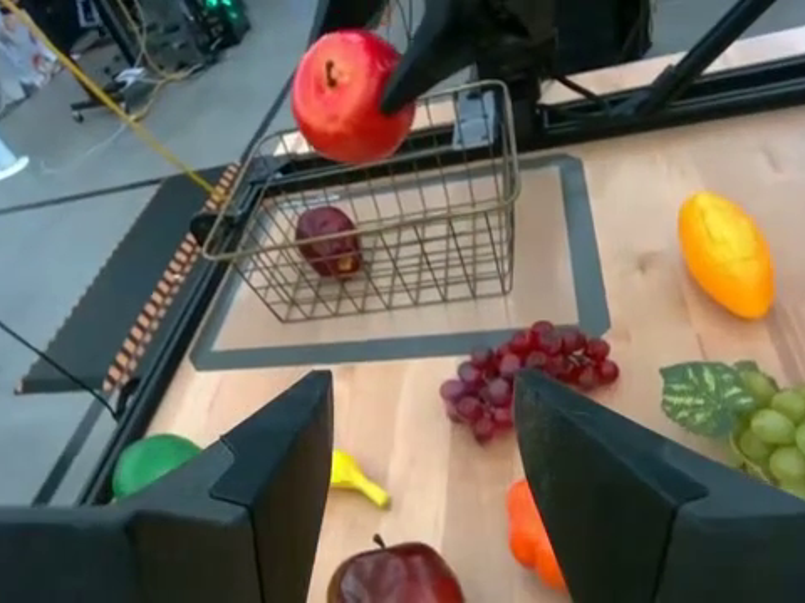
Looking at the image, the crinkled orange fruit at (x=723, y=243) is positioned relative to the red round toy apple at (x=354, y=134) in this vertical direction: down.
Measured against the crinkled orange fruit at (x=723, y=243), the red round toy apple falls to the left in the image.
